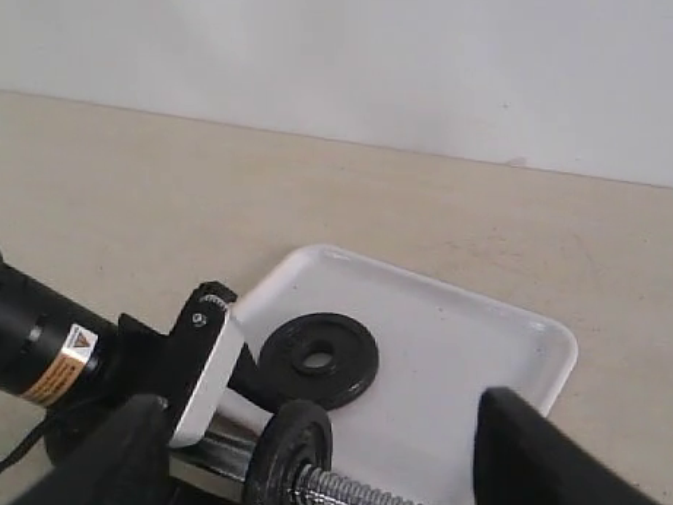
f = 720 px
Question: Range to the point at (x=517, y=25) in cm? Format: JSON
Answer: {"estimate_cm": 64.0}

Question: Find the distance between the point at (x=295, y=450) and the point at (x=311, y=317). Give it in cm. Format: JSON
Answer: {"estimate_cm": 20.3}

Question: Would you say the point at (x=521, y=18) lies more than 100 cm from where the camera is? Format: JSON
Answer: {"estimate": false}

